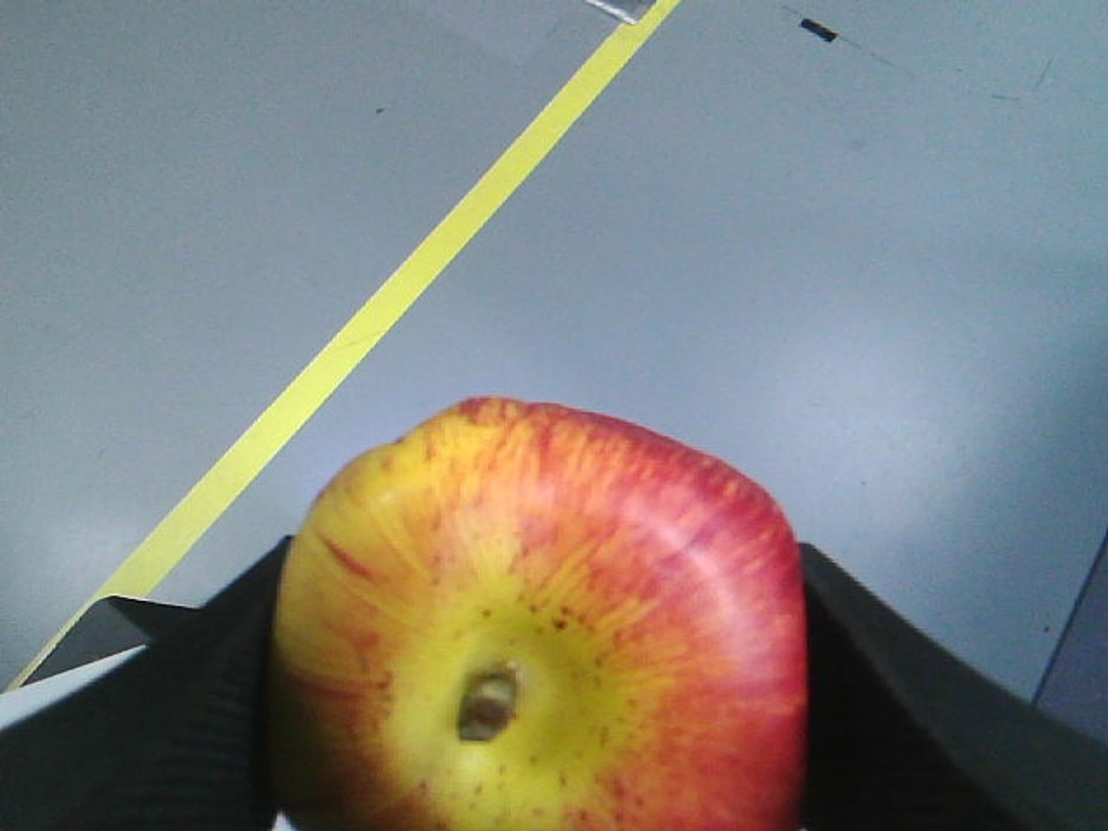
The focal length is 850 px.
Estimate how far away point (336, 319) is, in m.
1.25
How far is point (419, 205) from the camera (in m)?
1.33
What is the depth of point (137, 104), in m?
1.40
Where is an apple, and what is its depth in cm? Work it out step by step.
Position in the image: (541, 613)
Opposite edges: (276, 614), (804, 614)
Apparent span = 804 − 276 = 528 px
Real span ≈ 6.1 cm
Depth = focal length × real span / apparent span = 850 × 6.1 / 528 = 9.8 cm
